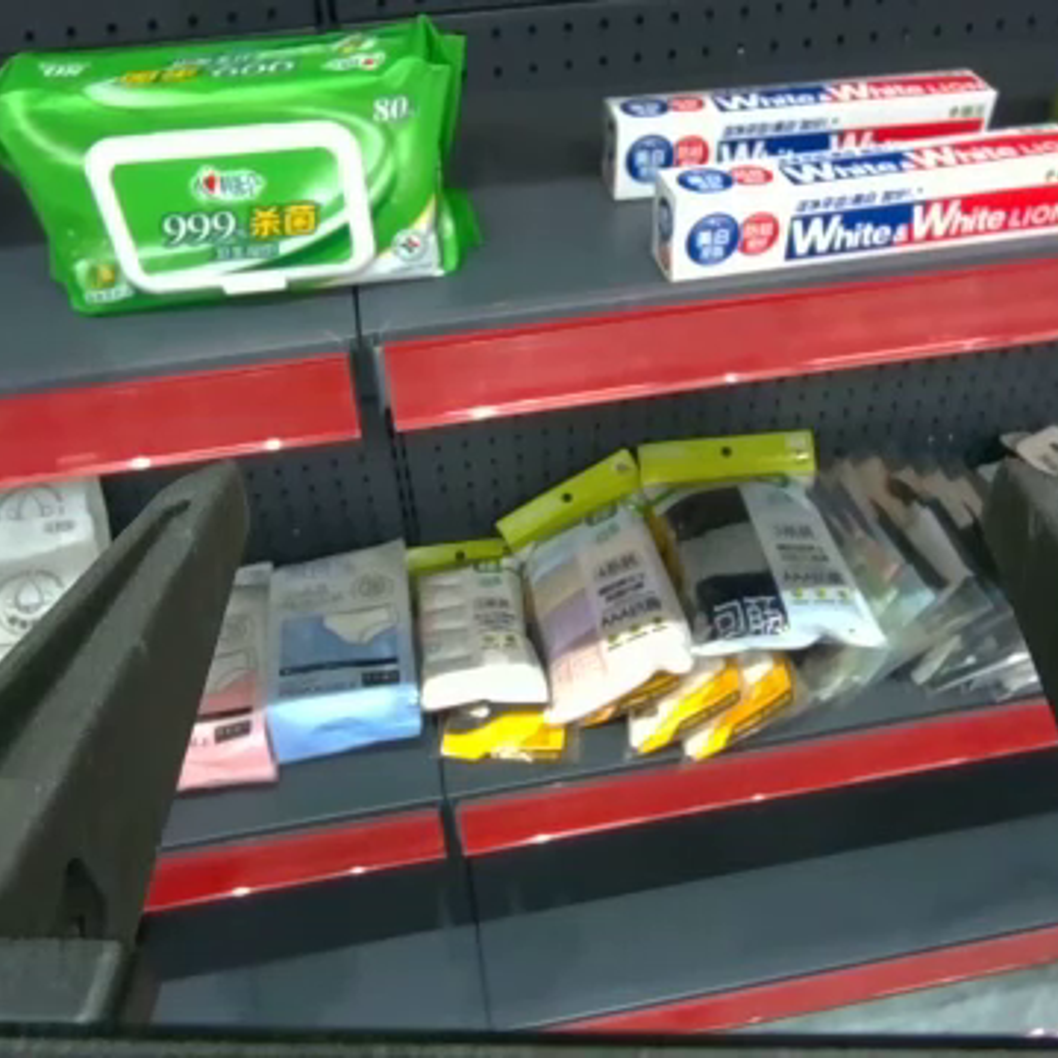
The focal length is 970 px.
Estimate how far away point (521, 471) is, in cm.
86.5
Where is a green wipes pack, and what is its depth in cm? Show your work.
Pixel: (227, 163)
Endpoints: (25, 187), (447, 149)
Apparent size = sqrt((447 - 25)**2 + (187 - 149)**2) = 424 px
True size ~ 18.1 cm
Distance = focal length * true size / apparent size = 970 * 18.1 / 424 = 41.4 cm
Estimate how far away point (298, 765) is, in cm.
74.3
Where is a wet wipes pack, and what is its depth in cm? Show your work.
Pixel: (345, 692)
Endpoints: (276, 659), (411, 645)
Apparent size = sqrt((411 - 276)**2 + (659 - 645)**2) = 136 px
True size ~ 10.6 cm
Distance = focal length * true size / apparent size = 970 * 10.6 / 136 = 75.6 cm
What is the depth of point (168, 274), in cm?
44.3
